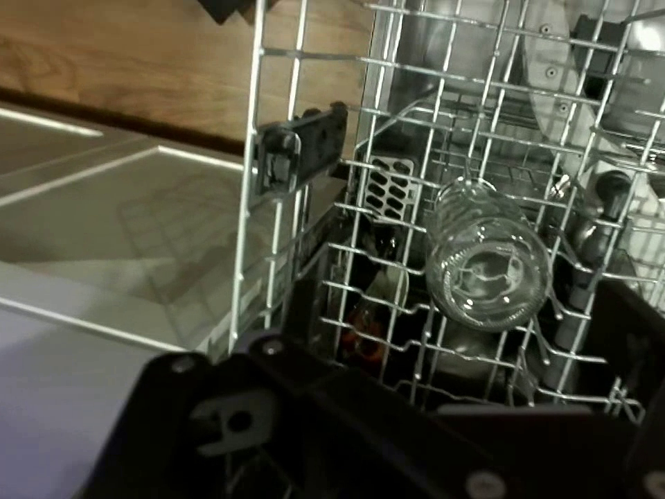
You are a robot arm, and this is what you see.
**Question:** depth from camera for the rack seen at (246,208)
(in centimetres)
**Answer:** 29.3

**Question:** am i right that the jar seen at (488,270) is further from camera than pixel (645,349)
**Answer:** Yes.

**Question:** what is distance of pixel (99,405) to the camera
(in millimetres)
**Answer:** 375

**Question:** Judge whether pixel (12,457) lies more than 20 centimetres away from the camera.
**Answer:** Yes.

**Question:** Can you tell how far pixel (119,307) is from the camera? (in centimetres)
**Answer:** 48.3

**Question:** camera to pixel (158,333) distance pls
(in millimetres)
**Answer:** 453

